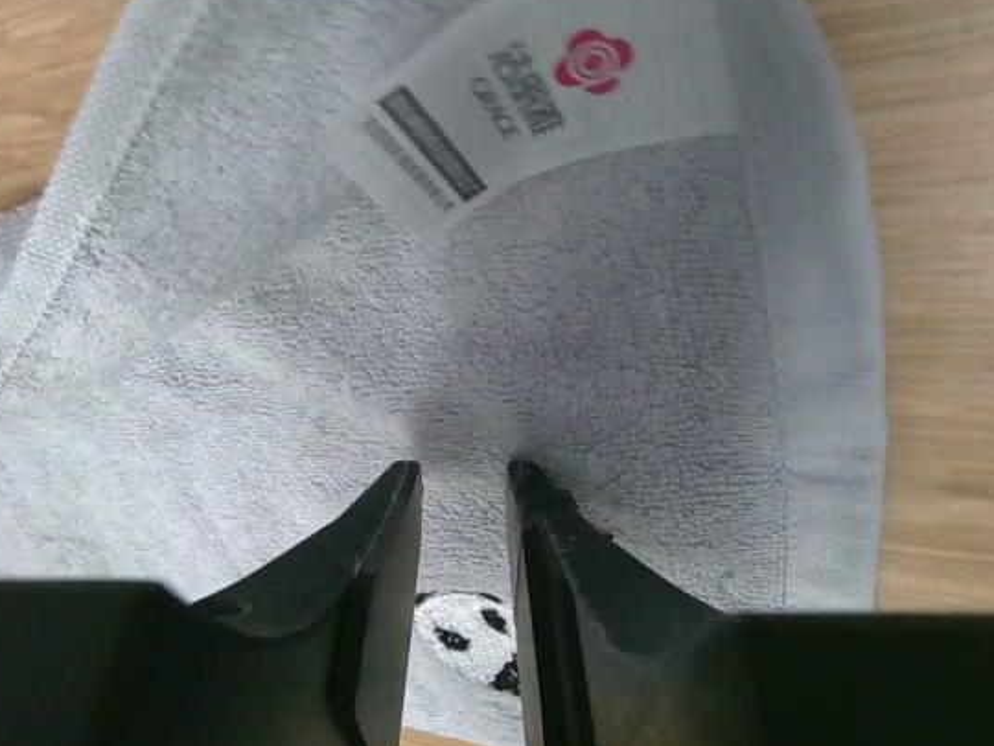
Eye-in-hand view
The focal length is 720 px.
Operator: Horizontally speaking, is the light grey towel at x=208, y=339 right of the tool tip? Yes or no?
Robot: No
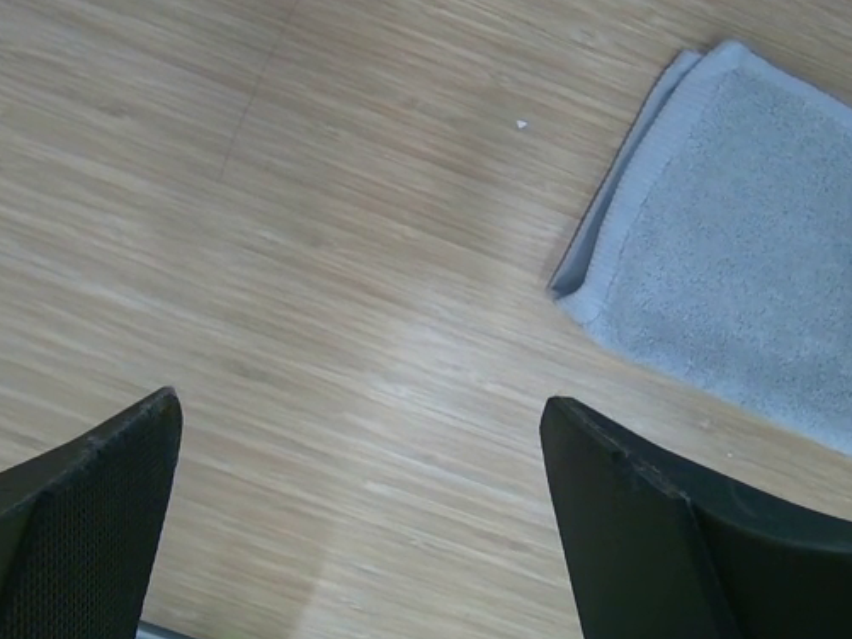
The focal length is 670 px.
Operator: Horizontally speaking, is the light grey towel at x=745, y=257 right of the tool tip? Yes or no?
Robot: Yes
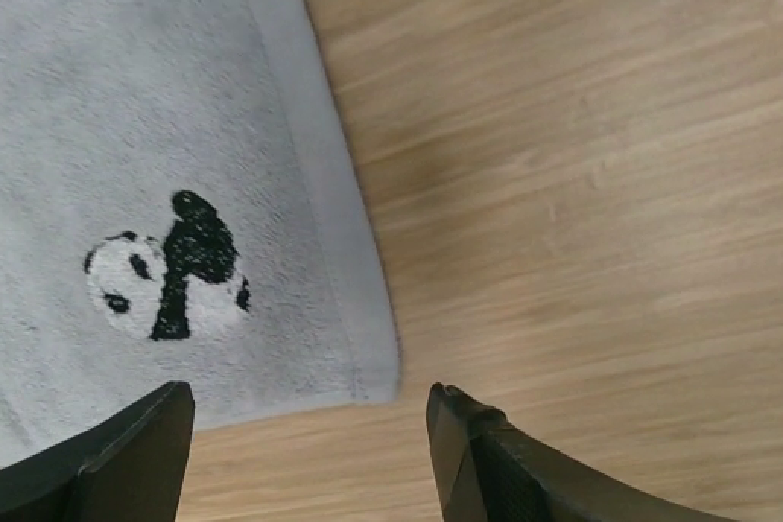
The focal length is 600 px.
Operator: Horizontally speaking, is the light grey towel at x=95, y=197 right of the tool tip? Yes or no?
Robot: No
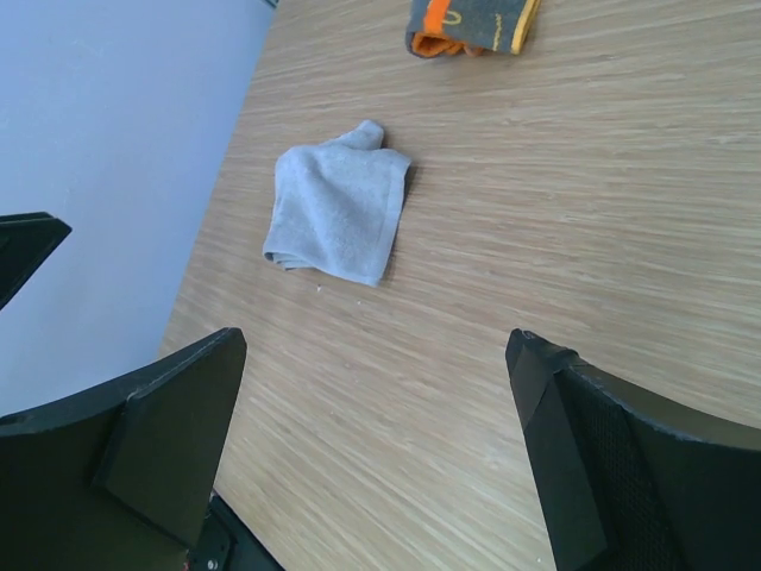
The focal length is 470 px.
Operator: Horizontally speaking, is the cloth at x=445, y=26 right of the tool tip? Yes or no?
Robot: Yes
